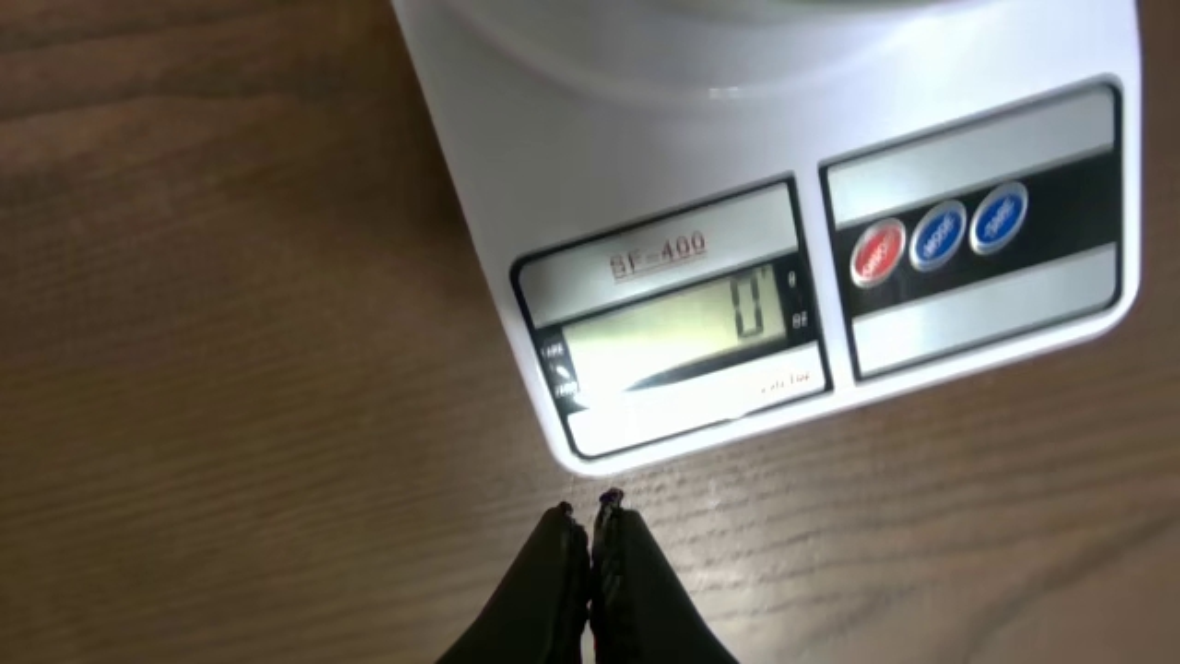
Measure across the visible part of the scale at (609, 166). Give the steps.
True size ≈ 15.8 cm
Edges: (472, 237), (1140, 237)
Size in pixels = 1140 − 472 = 668 px
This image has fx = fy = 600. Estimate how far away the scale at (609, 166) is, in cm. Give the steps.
Distance from the camera = focal length × true size ÷ size in pixels = 600 × 15.8 ÷ 668 = 14.2 cm
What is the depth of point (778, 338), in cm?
14.6
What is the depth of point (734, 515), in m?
0.17
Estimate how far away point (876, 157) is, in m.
0.13
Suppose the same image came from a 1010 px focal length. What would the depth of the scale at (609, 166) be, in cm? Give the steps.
Distance from the camera = focal length × true size ÷ size in pixels = 1010 × 15.8 ÷ 668 = 23.9 cm
